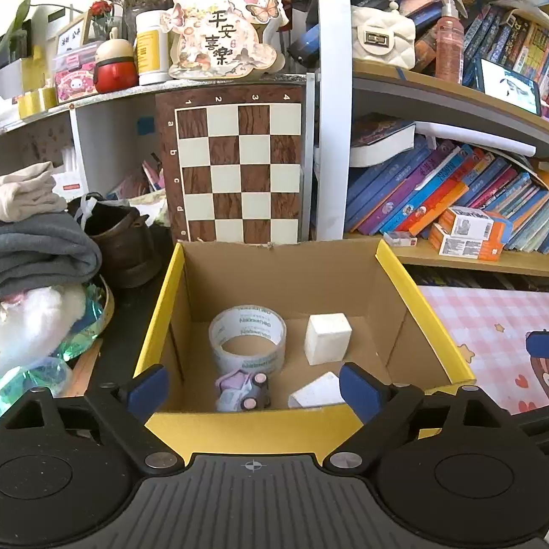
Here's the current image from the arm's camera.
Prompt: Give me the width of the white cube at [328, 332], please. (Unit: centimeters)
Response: Width-wise, the white cube at [328, 332] comes in at 4.9 centimeters.

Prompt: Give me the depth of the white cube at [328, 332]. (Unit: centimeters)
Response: The range from the camera to the white cube at [328, 332] is 31.7 centimeters.

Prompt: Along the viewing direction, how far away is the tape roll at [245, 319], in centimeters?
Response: In this image, the depth of the tape roll at [245, 319] is roughly 37.2 centimeters.

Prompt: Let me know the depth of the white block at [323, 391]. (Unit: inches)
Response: From the lens, the white block at [323, 391] is about 11.2 inches away.

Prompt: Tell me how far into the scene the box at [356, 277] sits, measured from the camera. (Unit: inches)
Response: The range from the camera to the box at [356, 277] is 14.7 inches.

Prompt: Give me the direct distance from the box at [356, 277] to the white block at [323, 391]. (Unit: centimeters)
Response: Measured point to point, the box at [356, 277] and the white block at [323, 391] are 15.6 centimeters apart.

